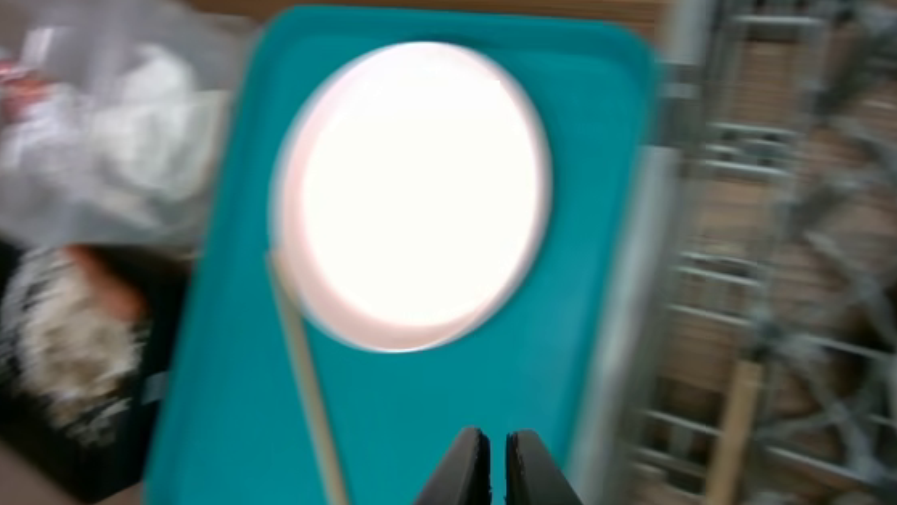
Q1. To push the chopstick near (286, 301) toward the gripper, which side of it should your hand go on, right or left, as seen from the camera?
a. left
b. right
A1. a.

Q2. Which half of the picture would contain the part of the teal tray near (233, 491), left or right, after a flip that keeps the left and right edges where they are?
a. left
b. right
A2. a.

Q3. Which thirds line would the teal tray near (233, 491) have to cross the centre of the frame to reach: right or left?
a. right
b. left
A3. a.

Q4. If the chopstick near (286, 301) were slid sideways to the farther side edge of the photo, which edge would it reach, left or right?
a. left
b. right
A4. b.

